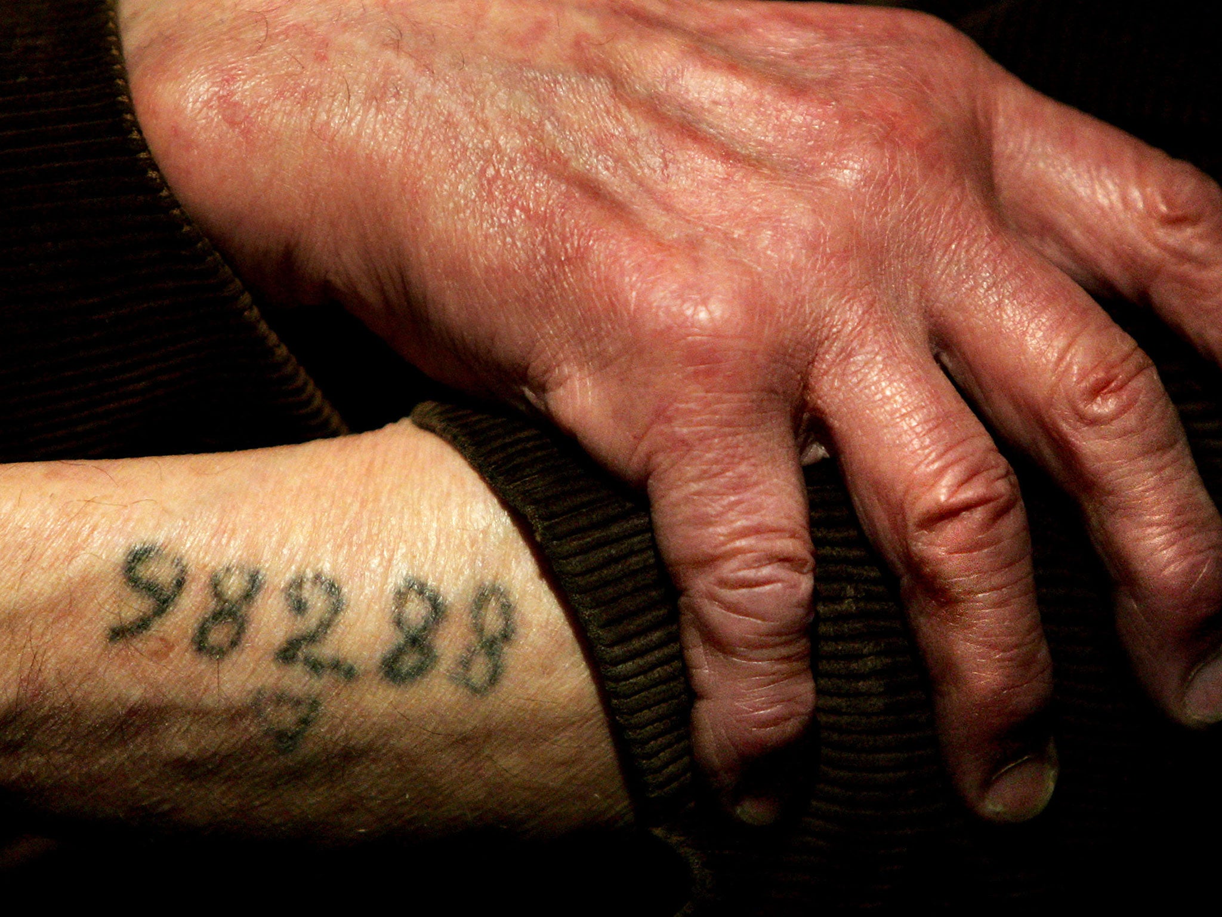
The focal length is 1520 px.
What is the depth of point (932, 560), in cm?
22.4
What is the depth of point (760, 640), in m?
0.222
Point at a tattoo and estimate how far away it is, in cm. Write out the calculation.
Position in the image: (315, 630)
Endpoints: (114, 626), (506, 655)
Size in pixels = sqrt((506 - 114)^2 + (655 - 626)^2) = 393 px
Physical size: about 6.0 cm
Distance = focal length * physical size / size in pixels = 1520 * 6.0 / 393 = 23.2 cm
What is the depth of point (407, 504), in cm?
24.0
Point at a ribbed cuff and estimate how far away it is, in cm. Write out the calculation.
Position in the image: (595, 586)
Endpoints: (503, 414), (687, 799)
Size in pixels = sqrt((687 - 503)^2 + (799 - 414)^2) = 427 px
Physical size: about 6.4 cm
Distance = focal length * physical size / size in pixels = 1520 * 6.4 / 427 = 22.8 cm
